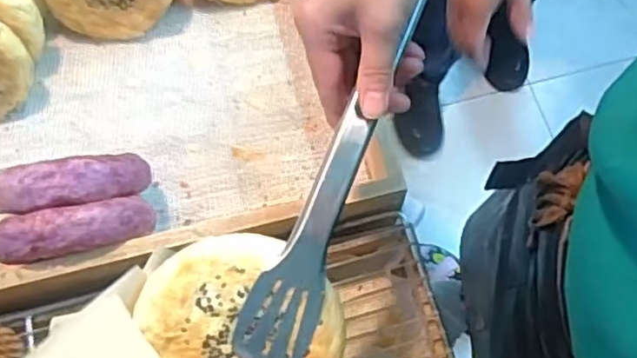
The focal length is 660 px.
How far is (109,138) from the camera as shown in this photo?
23.51 inches

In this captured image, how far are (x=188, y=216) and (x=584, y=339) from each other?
34.4 centimetres

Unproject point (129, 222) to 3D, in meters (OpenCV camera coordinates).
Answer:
(-0.137, 0.031, 0.483)

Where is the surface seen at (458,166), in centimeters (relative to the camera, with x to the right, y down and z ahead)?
(29.9, -2.9, 140.9)

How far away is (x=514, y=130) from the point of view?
1442 mm

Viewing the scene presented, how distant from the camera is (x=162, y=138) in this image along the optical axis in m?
0.59

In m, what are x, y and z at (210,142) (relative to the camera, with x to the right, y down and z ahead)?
(-0.097, -0.034, 0.593)

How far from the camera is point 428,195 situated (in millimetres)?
1381

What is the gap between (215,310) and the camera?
37.8cm

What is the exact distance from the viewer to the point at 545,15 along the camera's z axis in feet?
5.04

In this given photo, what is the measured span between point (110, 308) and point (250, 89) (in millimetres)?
279

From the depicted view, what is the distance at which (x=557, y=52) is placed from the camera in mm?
1515

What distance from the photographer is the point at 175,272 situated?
1.235 ft

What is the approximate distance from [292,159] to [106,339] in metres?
0.26

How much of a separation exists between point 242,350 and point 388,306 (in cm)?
18.5

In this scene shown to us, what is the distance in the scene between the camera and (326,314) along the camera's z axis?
38.5cm

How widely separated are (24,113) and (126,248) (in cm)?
20.9
